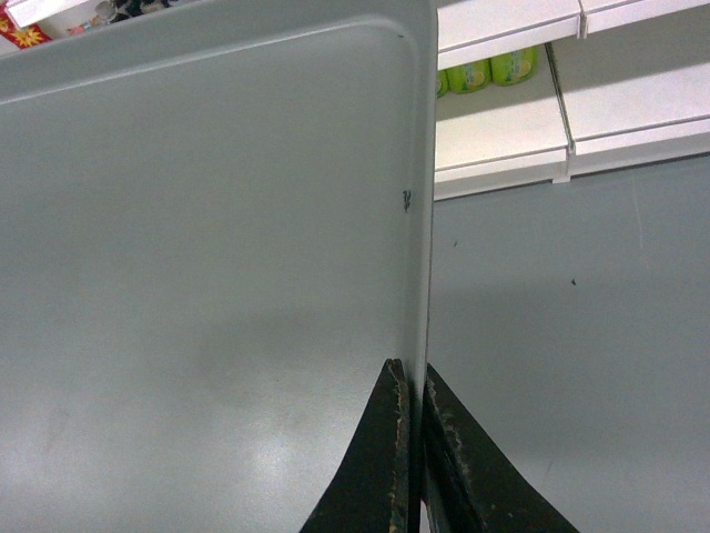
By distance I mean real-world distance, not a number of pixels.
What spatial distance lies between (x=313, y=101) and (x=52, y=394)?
0.123 metres

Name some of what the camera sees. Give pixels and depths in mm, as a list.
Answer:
- tray (199,244): 140 mm

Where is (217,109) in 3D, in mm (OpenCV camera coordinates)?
(-54, -61, 164)

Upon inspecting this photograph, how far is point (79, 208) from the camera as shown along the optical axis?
0.538 feet

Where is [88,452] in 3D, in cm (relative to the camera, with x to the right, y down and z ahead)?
(-7.6, 4.9, 12.2)

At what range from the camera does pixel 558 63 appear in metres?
0.967

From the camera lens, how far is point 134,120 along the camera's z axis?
176mm

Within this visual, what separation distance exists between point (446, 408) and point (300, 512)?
0.047m

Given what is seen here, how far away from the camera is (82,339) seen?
138 mm

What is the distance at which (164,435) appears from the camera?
0.117 meters

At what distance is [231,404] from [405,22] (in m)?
0.130

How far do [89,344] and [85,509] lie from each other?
46 millimetres

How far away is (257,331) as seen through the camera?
12.2cm

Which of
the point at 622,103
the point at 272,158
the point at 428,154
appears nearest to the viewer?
the point at 428,154

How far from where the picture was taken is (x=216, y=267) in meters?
0.134

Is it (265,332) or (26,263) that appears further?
(26,263)

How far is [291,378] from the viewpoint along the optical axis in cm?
11.4

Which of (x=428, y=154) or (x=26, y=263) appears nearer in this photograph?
(x=428, y=154)
